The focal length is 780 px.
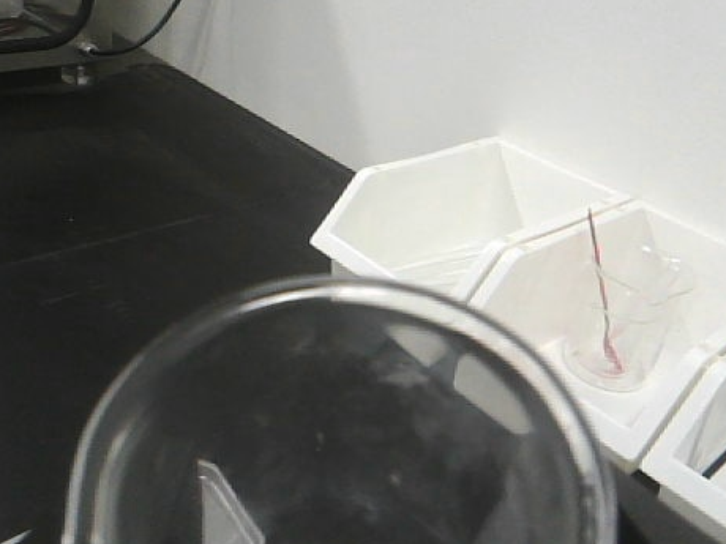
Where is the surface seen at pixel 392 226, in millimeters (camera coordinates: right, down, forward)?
(26, -42, 700)

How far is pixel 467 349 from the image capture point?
0.11 meters

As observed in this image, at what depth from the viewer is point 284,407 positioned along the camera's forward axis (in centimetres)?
10.9

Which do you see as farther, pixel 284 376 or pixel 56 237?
pixel 56 237

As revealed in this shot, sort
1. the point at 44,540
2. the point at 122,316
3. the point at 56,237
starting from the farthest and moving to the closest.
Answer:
the point at 56,237 → the point at 122,316 → the point at 44,540

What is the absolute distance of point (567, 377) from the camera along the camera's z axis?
631 mm

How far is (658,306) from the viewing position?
24.71 inches

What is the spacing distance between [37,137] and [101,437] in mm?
906

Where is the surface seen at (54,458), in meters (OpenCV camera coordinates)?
(-0.196, 0.119, 0.490)

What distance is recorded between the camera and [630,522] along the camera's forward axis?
0.299 feet

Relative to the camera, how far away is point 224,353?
105 mm

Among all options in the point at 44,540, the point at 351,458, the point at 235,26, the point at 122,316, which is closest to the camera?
the point at 44,540

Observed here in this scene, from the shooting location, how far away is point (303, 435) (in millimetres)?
110

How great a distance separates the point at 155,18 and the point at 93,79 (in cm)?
15.8

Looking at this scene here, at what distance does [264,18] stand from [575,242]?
0.57 metres

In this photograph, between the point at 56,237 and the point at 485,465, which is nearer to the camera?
the point at 485,465

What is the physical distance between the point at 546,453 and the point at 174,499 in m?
0.05

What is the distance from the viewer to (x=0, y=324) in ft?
1.96

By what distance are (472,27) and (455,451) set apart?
28.54 inches

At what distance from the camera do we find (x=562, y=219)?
62.7cm

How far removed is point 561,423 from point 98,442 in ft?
0.19

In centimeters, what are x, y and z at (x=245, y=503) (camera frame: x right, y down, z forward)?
(-1.7, 3.3, 11.0)

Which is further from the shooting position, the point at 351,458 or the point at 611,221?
the point at 611,221
